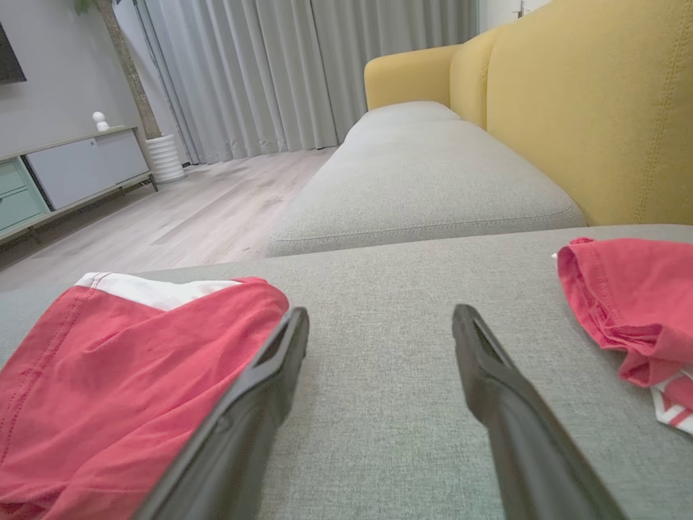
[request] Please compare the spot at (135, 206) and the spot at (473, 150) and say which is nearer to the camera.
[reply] The spot at (473, 150), by the look of it.
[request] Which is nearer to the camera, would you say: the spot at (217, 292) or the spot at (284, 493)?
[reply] I'd say the spot at (284, 493).
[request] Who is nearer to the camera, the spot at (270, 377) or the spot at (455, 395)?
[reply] That's the spot at (270, 377).
